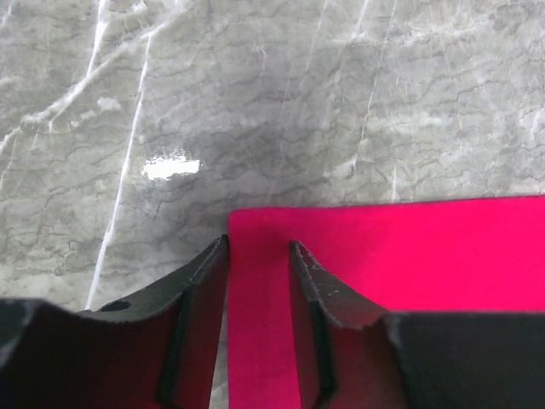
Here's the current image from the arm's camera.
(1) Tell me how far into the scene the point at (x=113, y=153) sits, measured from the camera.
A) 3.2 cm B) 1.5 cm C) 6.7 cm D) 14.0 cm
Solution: D
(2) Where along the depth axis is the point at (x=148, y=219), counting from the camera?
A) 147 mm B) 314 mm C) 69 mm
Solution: A
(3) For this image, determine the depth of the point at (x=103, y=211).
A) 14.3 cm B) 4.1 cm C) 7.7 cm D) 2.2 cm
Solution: A
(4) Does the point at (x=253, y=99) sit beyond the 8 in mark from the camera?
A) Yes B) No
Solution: B
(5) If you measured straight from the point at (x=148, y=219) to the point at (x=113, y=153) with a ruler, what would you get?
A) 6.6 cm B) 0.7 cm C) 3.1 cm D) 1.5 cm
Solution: C
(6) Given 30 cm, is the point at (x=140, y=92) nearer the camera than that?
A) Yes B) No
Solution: A
